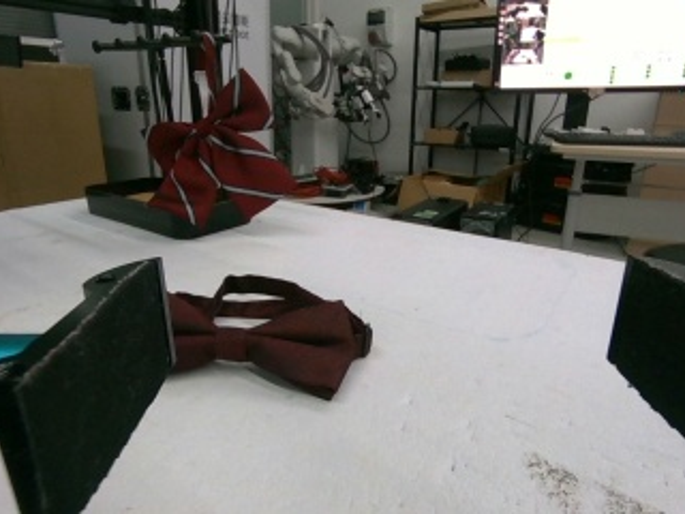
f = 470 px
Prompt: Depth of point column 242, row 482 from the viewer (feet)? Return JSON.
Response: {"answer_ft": 0.6}

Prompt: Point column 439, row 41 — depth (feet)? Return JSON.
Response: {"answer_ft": 10.6}

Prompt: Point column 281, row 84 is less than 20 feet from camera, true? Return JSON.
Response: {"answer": true}

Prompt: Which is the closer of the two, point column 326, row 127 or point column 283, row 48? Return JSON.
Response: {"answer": "point column 283, row 48"}

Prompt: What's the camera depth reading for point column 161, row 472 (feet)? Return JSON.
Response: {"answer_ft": 0.6}

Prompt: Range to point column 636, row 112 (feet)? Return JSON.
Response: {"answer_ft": 8.4}

